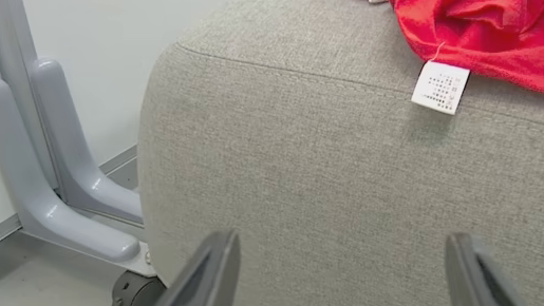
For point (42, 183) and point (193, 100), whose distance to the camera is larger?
point (42, 183)
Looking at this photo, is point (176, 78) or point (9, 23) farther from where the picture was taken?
point (9, 23)
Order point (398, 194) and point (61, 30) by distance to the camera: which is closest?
point (398, 194)
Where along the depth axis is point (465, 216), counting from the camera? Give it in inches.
10.9 inches
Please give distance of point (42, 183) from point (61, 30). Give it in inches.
6.7 inches
